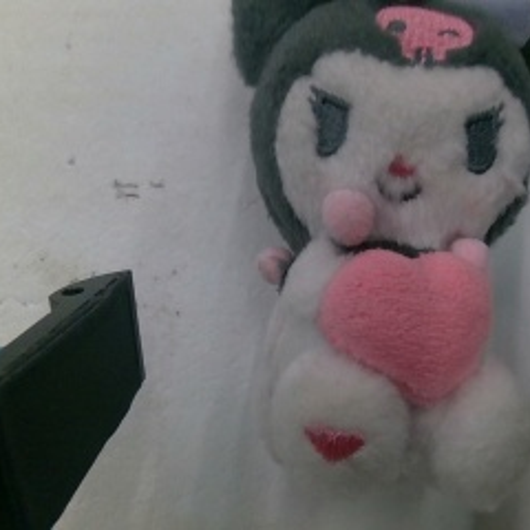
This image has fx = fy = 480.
How wide should I open the fingers to get around the pink heart at (x=407, y=308) in meters? Roughly is fine.
Answer: My estimate is 0.03 metres.
